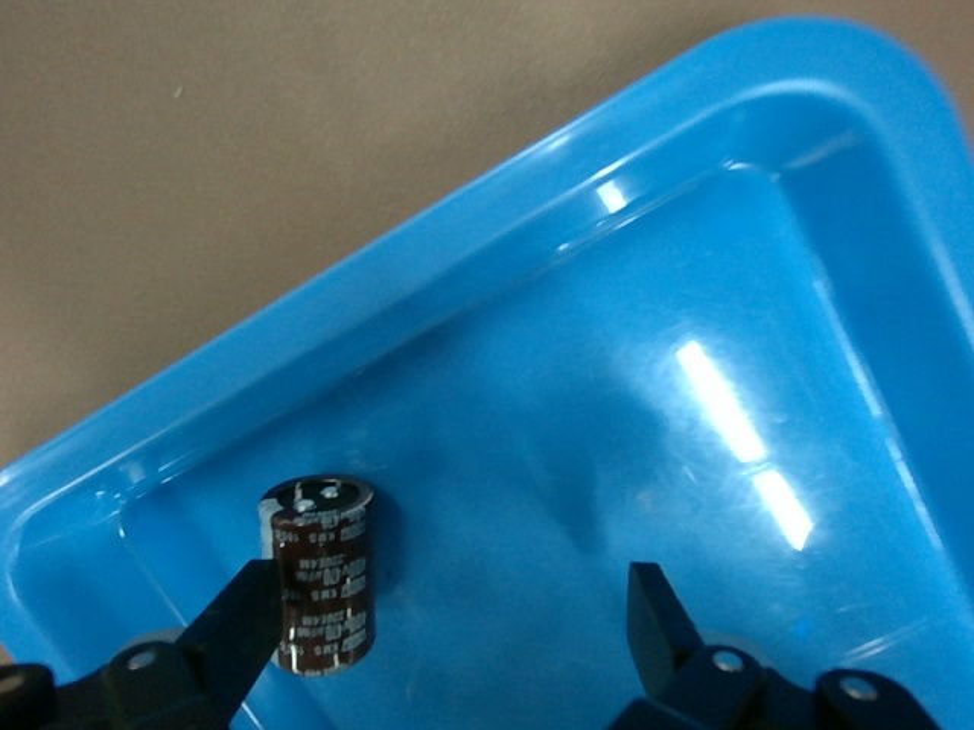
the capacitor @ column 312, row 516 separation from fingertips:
2in
